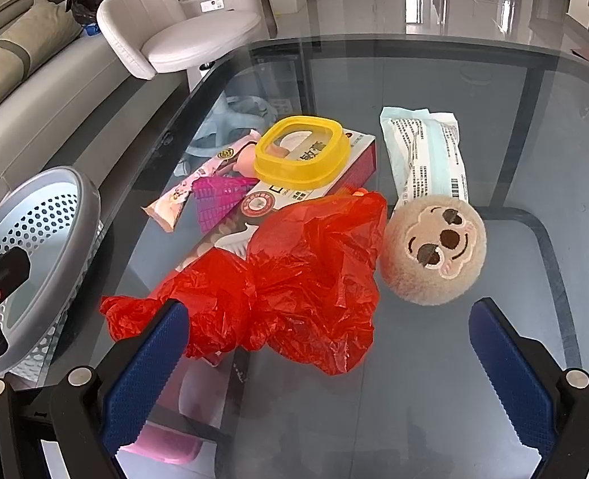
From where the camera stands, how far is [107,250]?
29.6 cm

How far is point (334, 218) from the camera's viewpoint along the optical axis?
0.17 meters

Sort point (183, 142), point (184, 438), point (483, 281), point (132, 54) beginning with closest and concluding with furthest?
1. point (184, 438)
2. point (483, 281)
3. point (183, 142)
4. point (132, 54)

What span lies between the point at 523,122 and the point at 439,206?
0.24 metres

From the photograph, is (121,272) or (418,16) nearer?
(121,272)

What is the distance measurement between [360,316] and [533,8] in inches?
140.80

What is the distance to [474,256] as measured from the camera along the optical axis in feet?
0.61

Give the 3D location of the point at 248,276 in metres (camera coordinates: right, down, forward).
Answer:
(-0.021, 0.017, 0.152)

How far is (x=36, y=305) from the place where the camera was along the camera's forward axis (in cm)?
22.4

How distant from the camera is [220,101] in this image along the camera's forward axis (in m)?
0.43

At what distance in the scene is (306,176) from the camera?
0.24 meters

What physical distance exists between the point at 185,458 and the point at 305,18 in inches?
97.21

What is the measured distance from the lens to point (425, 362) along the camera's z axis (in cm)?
19.6

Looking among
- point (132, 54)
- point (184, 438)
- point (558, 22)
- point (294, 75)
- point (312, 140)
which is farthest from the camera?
point (558, 22)

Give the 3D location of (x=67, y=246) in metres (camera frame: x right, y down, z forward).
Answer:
(-0.198, 0.010, 0.255)

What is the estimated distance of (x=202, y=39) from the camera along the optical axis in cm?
67.2

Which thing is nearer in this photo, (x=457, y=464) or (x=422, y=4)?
(x=457, y=464)

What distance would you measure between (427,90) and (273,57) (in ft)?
0.87

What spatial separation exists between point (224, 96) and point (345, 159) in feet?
0.89

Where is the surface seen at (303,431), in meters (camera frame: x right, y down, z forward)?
(0.003, 0.114, 0.185)

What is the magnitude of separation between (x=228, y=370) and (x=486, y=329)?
0.17 m

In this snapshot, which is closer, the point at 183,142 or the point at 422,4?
the point at 183,142

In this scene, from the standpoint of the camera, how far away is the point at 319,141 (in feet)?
0.83
